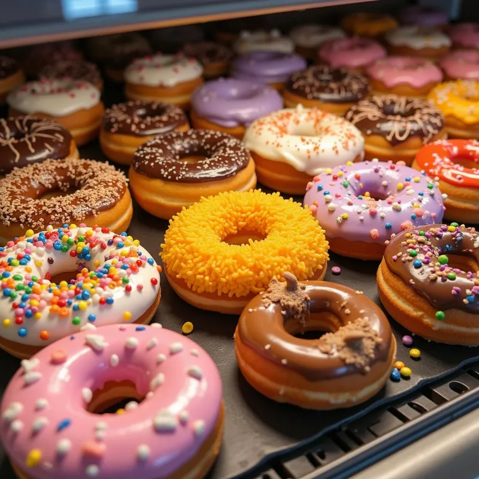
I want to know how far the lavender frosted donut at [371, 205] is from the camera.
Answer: Around 53.8 cm.
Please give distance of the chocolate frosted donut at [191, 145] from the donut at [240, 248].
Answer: Around 14.5 cm.
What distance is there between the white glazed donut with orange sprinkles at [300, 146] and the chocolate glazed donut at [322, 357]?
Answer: Around 21.5 cm.
